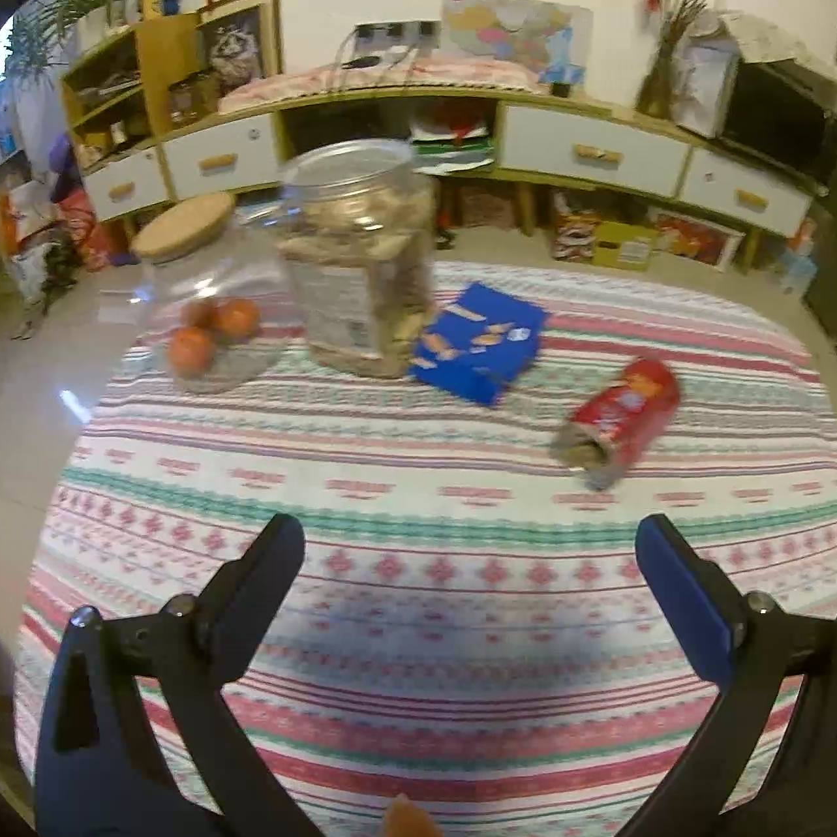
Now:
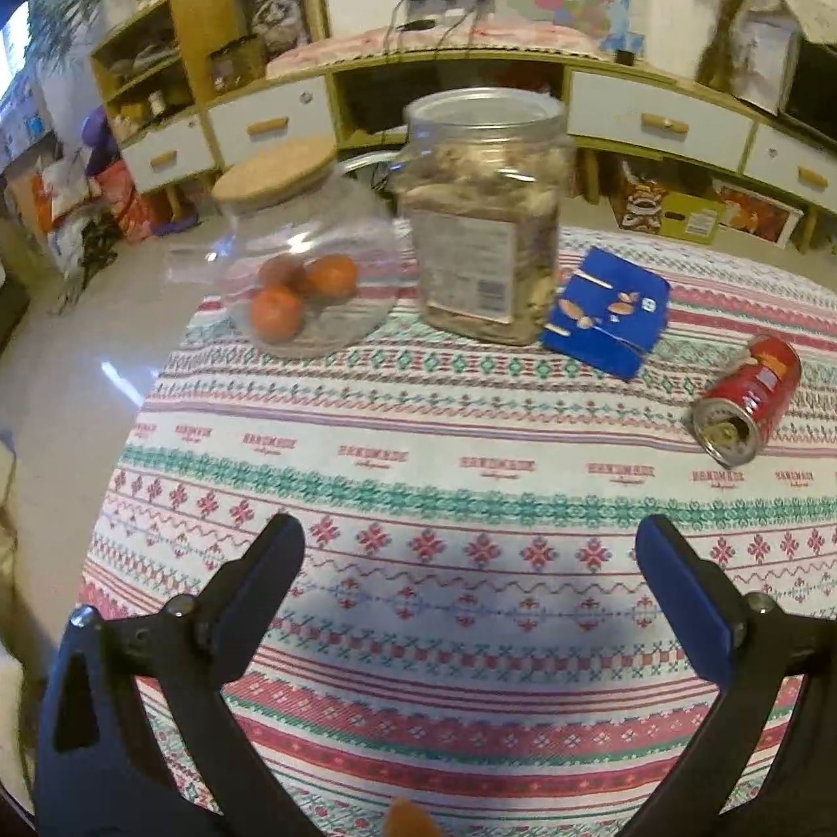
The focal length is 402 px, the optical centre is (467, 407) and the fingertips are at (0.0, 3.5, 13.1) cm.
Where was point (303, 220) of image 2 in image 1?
[209, 268]
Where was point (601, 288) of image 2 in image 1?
[470, 322]
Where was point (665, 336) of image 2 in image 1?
[541, 364]
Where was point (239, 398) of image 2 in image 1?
[157, 426]
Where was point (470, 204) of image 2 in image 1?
[326, 254]
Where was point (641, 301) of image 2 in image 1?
[511, 331]
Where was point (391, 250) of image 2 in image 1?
[290, 292]
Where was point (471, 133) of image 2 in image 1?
[331, 190]
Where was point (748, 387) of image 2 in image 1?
[606, 410]
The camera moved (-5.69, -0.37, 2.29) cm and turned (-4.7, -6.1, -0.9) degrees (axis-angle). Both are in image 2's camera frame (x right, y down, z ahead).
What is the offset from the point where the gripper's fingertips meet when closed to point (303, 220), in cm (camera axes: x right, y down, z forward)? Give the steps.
Match in image 1: (209, 268)
Lens distortion: too large to triangulate
Depth ≈ 20.4 cm
Right of the camera ≈ -9.7 cm
Down from the camera ≈ -11.0 cm
Offset = (right, down, depth) - fingertips = (-9.7, -11.0, 20.4) - (0.0, 3.5, 13.1) = (-9.7, -14.5, 7.3) cm
If I closed now, would that point be between the fingertips? no
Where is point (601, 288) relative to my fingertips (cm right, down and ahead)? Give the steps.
Match in image 1: (470, 322)
Lens distortion: too large to triangulate
Depth ≈ 25.5 cm
Right of the camera ≈ 9.2 cm
Down from the camera ≈ -8.1 cm
Offset = (right, down, depth) - fingertips = (9.2, -8.1, 25.5) - (0.0, 3.5, 13.1) = (9.2, -11.6, 12.4) cm
If I closed now, would that point be between the fingertips? no
